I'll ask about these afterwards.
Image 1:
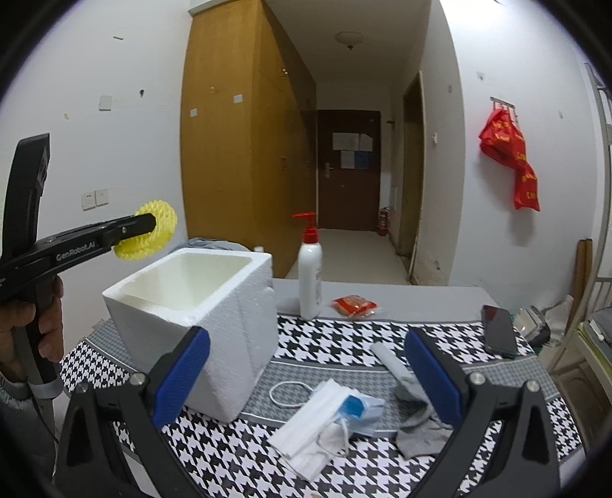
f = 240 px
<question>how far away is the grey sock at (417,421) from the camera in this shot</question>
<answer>roughly 20.8 centimeters</answer>
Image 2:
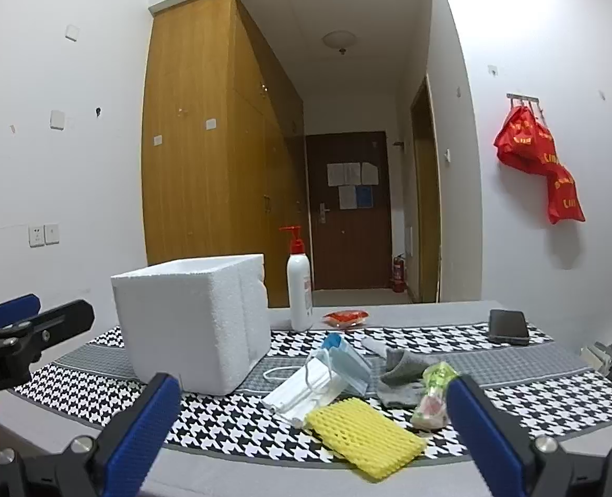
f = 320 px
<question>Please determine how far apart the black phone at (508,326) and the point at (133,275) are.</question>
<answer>roughly 62.0 centimeters</answer>
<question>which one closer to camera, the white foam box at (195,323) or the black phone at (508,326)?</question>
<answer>the white foam box</answer>
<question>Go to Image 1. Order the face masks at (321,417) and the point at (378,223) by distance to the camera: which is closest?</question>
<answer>the face masks at (321,417)</answer>
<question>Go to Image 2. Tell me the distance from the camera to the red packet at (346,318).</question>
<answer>roughly 60.4 centimeters</answer>
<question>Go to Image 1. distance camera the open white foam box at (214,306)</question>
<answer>roughly 19.8 centimeters</answer>
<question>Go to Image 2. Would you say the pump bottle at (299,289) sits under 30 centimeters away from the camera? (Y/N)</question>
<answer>N</answer>
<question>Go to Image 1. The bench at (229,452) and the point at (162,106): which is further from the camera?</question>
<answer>the point at (162,106)</answer>
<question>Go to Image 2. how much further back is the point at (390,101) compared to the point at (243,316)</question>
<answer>roughly 343.9 centimeters</answer>
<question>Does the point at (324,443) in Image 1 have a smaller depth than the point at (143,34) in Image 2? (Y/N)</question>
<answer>Y</answer>
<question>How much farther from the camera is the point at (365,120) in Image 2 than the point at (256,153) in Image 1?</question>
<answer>254.5 centimeters</answer>
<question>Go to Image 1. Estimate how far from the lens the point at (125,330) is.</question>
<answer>roughly 21.5 centimeters</answer>
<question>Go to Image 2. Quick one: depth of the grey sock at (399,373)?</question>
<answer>roughly 35.1 centimeters</answer>
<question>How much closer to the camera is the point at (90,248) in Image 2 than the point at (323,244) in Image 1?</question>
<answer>197.8 centimeters</answer>
